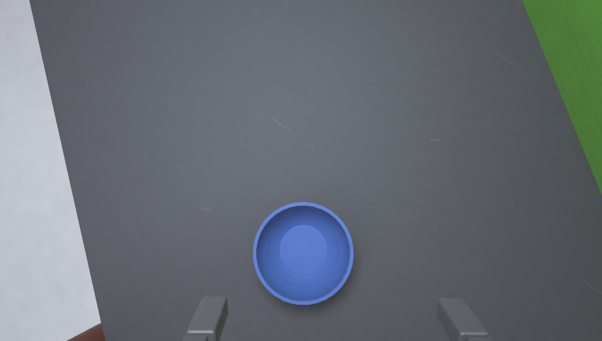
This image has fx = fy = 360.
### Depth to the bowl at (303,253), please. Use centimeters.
The depth is 34.6 centimeters.

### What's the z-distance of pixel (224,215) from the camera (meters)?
Looks like 0.355 meters.

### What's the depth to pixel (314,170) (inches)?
Its depth is about 14.1 inches.

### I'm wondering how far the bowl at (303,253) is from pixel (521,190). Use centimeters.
My estimate is 22.3 centimeters.

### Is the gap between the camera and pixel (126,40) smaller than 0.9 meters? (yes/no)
Yes.

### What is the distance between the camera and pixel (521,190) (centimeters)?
Somewhere near 35.3 centimeters.

